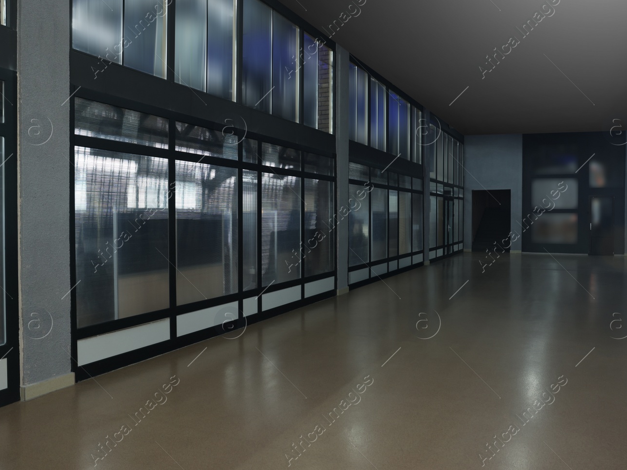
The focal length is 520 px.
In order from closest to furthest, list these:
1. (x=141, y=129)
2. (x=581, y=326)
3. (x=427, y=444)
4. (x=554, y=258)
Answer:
(x=427, y=444), (x=141, y=129), (x=581, y=326), (x=554, y=258)

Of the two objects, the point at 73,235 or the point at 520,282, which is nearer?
the point at 73,235

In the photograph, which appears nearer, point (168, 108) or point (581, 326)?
point (168, 108)

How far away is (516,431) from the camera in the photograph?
140 inches

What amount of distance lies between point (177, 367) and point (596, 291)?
868 centimetres

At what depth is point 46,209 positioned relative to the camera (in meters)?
4.27

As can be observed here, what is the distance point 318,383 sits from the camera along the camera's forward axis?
463 centimetres

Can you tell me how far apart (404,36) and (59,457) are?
26.4 ft

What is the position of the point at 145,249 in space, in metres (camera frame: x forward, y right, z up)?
(5.28, -1.70, -0.14)

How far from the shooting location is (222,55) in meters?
6.46

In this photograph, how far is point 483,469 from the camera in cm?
303

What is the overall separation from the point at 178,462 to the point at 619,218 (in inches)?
808

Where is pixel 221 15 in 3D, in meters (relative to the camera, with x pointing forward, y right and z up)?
(6.44, -1.15, 2.75)

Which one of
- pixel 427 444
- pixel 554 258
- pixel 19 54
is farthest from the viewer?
pixel 554 258

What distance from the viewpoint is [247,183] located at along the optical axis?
6910mm

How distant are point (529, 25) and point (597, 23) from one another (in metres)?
1.07

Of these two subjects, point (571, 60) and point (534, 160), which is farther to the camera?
point (534, 160)

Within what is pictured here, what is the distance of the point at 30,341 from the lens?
13.7 feet

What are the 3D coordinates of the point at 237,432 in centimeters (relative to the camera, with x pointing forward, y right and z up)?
(358, -52, -135)

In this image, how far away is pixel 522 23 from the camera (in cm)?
812

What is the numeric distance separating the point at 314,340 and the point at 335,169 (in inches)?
162

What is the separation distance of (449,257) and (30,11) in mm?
16007

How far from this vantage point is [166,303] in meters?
5.59
